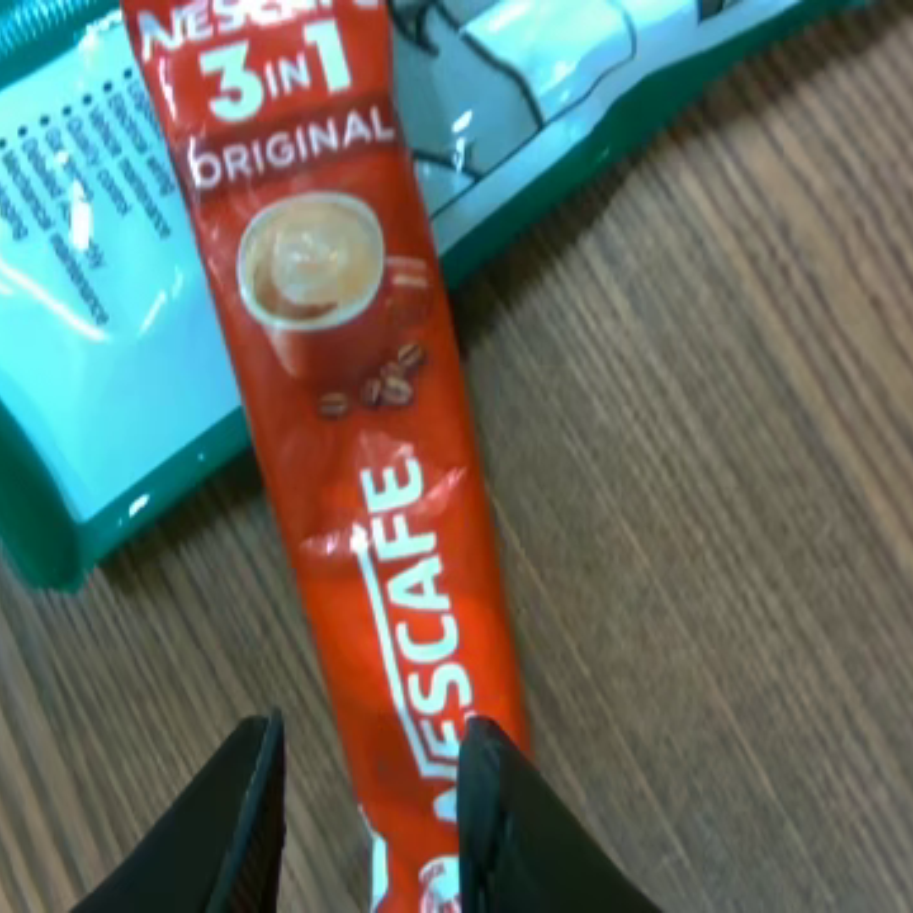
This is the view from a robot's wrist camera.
1. The gripper needs to line up with the red packet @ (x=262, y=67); what side-to-side move does that take? [cm]
Left: 1.3 cm.
2. Distance the end effector must still advance to draw even with the red packet? [cm]
3.6 cm.
3. In image space from the wrist cam, does the gripper go up or down toward the red packet?
Up.
